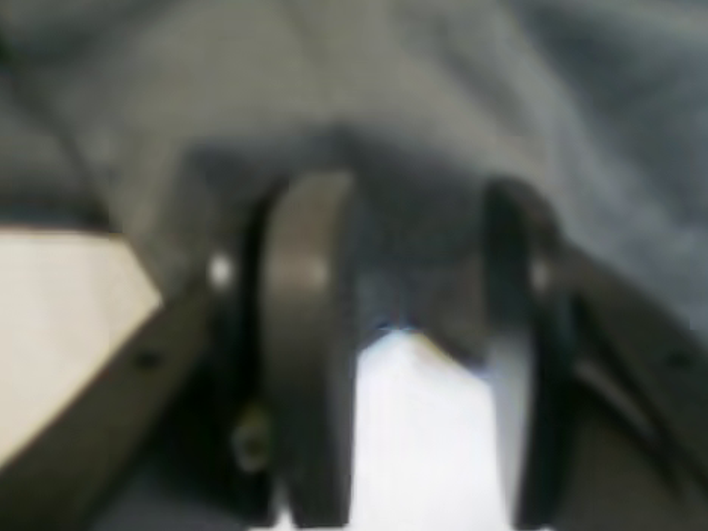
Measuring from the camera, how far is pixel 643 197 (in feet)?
0.61

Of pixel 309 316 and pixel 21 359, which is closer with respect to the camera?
pixel 309 316

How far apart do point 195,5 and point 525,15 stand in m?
0.07

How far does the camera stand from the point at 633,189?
0.18 meters

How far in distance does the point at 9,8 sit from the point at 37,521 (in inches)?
4.67

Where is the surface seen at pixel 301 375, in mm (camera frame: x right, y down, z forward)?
(-5, 12, 90)

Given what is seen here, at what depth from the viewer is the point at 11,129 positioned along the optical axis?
15.8cm

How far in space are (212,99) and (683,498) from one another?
11.9cm

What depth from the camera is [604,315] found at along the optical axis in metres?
0.09

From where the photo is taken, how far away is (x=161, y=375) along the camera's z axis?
8.3cm

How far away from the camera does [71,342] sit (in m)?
0.16

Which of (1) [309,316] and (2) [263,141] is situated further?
(2) [263,141]

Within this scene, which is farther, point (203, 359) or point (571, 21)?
point (571, 21)

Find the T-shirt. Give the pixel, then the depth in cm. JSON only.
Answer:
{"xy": [489, 23], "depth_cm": 16.9}

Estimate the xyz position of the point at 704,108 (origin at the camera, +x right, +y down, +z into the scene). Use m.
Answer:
(0.078, -0.035, 0.181)

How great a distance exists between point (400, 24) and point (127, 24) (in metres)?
0.05

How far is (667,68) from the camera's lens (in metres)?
0.18

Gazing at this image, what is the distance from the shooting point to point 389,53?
0.541 feet
